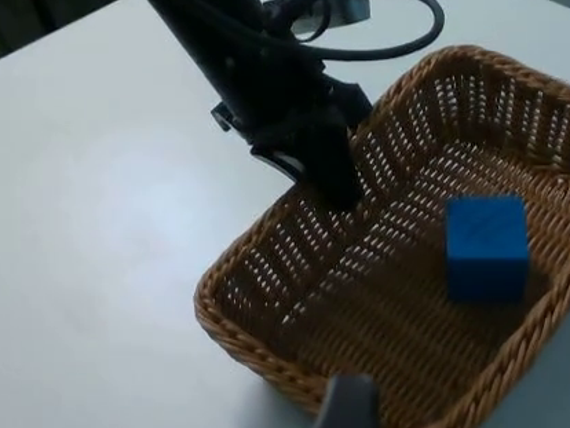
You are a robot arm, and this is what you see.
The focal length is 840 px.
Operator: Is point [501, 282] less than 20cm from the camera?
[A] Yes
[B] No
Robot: B
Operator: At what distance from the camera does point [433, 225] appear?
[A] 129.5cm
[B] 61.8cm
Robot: B
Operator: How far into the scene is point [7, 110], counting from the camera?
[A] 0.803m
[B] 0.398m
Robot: A
